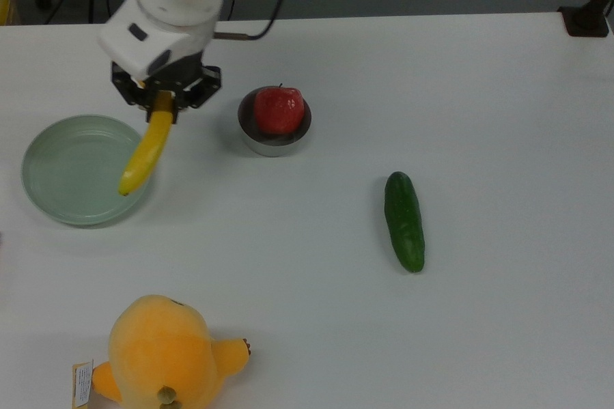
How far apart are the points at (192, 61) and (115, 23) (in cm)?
10.1
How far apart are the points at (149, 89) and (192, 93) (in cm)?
6.8
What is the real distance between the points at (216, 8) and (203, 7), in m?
0.02
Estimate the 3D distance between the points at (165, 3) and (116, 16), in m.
0.06
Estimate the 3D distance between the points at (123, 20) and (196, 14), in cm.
7.5
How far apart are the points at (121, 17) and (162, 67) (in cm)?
8.0
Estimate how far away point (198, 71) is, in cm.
72.4
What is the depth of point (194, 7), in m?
0.59
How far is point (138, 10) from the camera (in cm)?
61.0
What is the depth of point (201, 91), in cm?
76.4
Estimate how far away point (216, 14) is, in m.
0.62
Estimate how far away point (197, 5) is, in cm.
58.7
